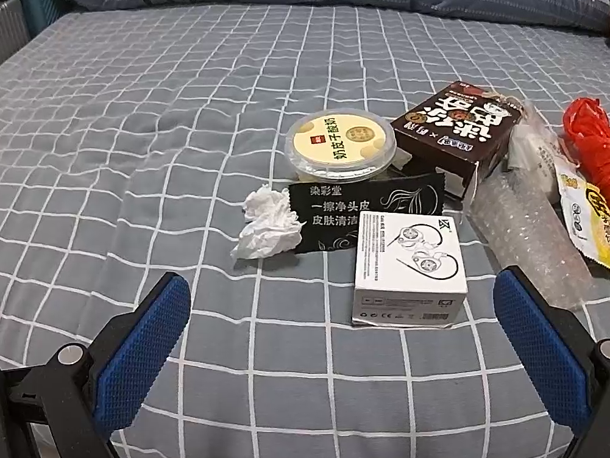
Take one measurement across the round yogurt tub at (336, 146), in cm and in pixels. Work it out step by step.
Real size: about 8.4 cm
Edge pixels: (285, 145), (395, 145)
Size in pixels = 395 - 285 = 110 px
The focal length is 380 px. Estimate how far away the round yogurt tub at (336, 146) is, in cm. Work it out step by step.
Depth = focal length * real size / size in pixels = 380 * 8.4 / 110 = 29.0 cm
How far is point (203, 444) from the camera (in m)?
0.172
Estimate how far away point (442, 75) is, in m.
0.539
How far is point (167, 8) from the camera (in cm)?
79.9
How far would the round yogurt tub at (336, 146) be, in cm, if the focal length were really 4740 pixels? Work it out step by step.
Depth = focal length * real size / size in pixels = 4740 * 8.4 / 110 = 362.0 cm
